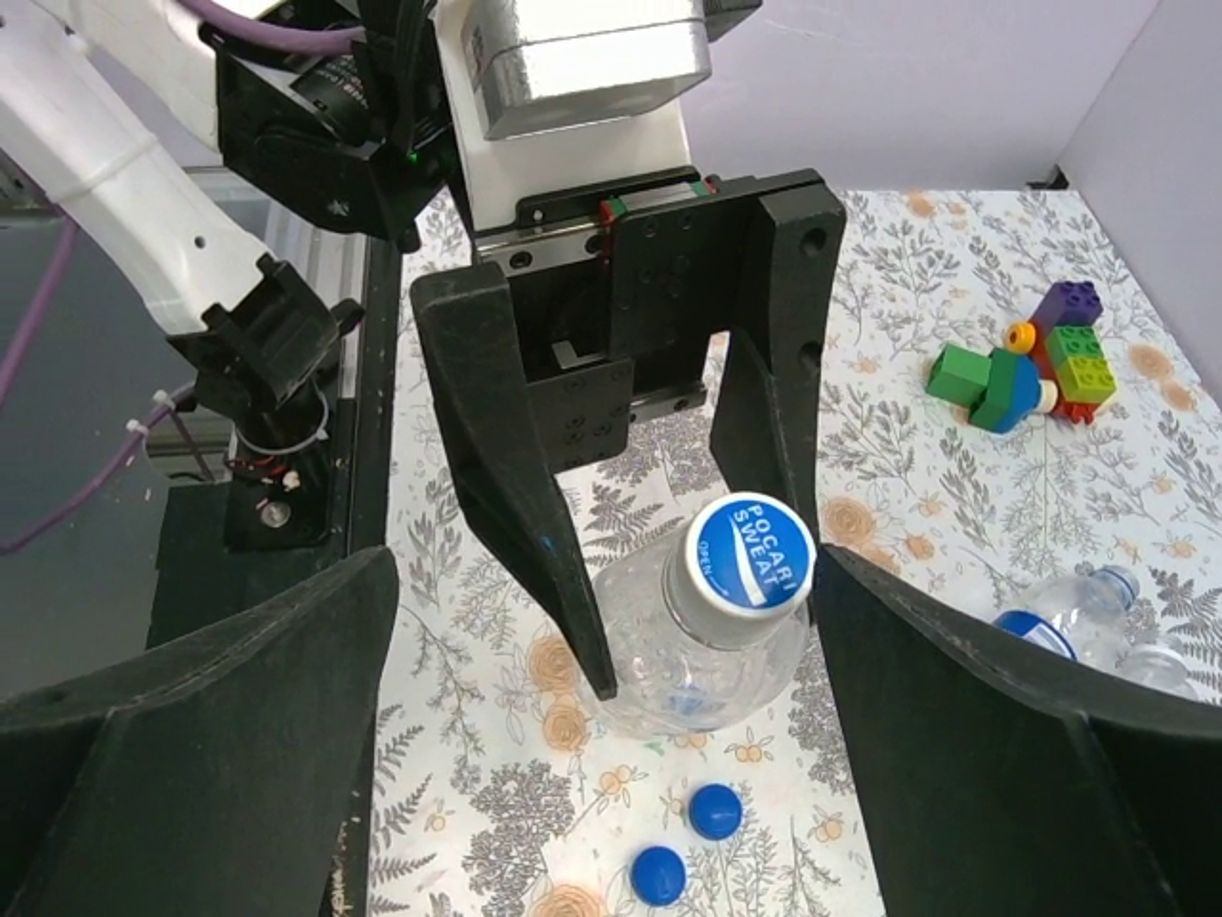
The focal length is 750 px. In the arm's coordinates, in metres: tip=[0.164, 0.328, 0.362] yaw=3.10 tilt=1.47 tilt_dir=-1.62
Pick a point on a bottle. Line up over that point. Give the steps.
Bottle: at (707, 621)
Spot straight below the gripper: (586, 676)
Offset right in the picture ≈ 0.024 m
Offset up in the picture ≈ -0.003 m
Picture right, in the arm's axes = (cos(yaw), sin(yaw)) = (cos(3.10), sin(3.10)) = (-0.999, 0.042)
Picture up, in the arm's axes = (-sin(yaw), cos(yaw)) = (-0.042, -0.999)
Move = offset right × picture right + offset up × picture up = 0.024 × (-0.999, 0.042) + (-0.003) × (-0.042, -0.999) = (-0.024, 0.004) m
Target = tip + move = (0.164, 0.328) + (-0.024, 0.004) = (0.140, 0.332) m
Distance to move = √((-0.024)² + 0.004²) = 0.024 m
Lined up already (within 0.02 m)? 0.024 ≥ 0.02, so no
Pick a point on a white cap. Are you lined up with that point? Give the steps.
White cap: at (739, 572)
Spot straight below the gripper: (586, 676)
Offset right in the picture ≈ 0.030 m
Offset up in the picture ≈ 0.004 m
Picture right, in the arm's axes = (cos(yaw), sin(yaw)) = (cos(3.10), sin(3.10)) = (-0.999, 0.042)
Picture up, in the arm's axes = (-sin(yaw), cos(yaw)) = (-0.042, -0.999)
Move = offset right × picture right + offset up × picture up = 0.030 × (-0.999, 0.042) + 0.004 × (-0.042, -0.999) = (-0.030, -0.003) m
Target = tip + move = (0.164, 0.328) + (-0.030, -0.003) = (0.134, 0.325) m
Distance to move = √((-0.030)² + (-0.003)²) = 0.030 m
Lined up (within 0.02 m)? 0.030 ≥ 0.02, so no
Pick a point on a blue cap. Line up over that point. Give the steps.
Blue cap: at (659, 877)
Spot straight below the gripper: (586, 676)
Offset right in the picture ≈ 0.056 m
Offset up in the picture ≈ -0.022 m
Picture right, in the arm's axes = (cos(yaw), sin(yaw)) = (cos(3.10), sin(3.10)) = (-0.999, 0.042)
Picture up, in the arm's axes = (-sin(yaw), cos(yaw)) = (-0.042, -0.999)
Move = offset right × picture right + offset up × picture up = 0.056 × (-0.999, 0.042) + (-0.022) × (-0.042, -0.999) = (-0.055, 0.024) m
Target = tip + move = (0.164, 0.328) + (-0.055, 0.024) = (0.109, 0.352) m
Distance to move = √((-0.055)² + 0.024²) = 0.060 m
Lined up already (within 0.02 m)? 0.060 ≥ 0.02, so no
